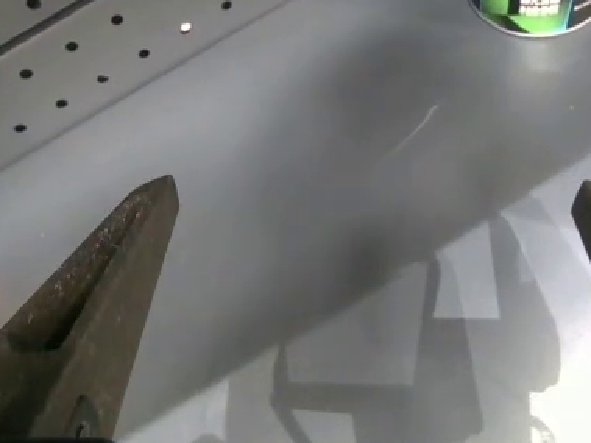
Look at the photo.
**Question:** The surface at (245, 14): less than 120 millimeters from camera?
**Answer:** no

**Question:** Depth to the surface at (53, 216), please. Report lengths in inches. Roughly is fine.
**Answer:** approximately 9 inches

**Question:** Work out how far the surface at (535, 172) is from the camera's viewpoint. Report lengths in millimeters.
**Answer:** approximately 193 millimeters

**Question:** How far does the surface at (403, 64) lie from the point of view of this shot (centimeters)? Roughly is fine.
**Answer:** approximately 23 centimeters

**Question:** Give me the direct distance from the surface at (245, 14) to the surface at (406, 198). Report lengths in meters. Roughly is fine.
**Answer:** approximately 0.12 meters

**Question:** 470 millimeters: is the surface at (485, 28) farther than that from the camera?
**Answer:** no

